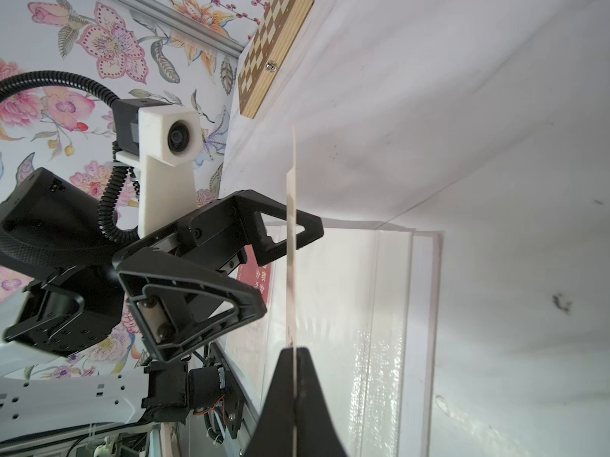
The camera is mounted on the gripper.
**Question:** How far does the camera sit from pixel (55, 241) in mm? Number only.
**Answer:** 164

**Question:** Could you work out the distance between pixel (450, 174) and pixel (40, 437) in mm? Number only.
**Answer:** 545

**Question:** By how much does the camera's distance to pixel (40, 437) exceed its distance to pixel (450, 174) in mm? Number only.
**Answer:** 123

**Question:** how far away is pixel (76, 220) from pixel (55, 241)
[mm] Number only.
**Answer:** 19

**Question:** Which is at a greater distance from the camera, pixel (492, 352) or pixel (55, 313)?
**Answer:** pixel (55, 313)

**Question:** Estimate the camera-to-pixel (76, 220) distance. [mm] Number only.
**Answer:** 177

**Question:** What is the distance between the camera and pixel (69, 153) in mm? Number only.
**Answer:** 591

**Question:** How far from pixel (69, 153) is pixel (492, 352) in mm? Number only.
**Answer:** 846

